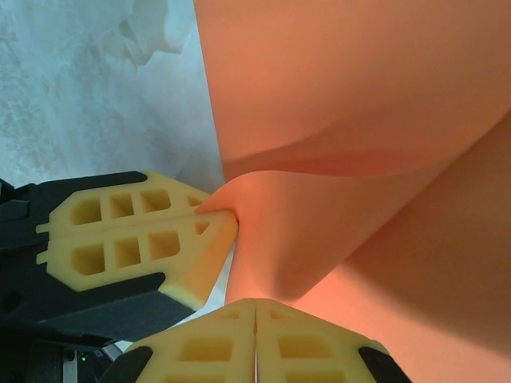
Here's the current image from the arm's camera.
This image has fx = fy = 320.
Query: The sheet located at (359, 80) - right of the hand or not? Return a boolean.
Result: True
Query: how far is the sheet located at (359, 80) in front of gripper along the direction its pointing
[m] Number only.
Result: 0.017
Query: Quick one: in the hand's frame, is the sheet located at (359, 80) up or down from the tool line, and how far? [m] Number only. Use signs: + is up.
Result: 0.064
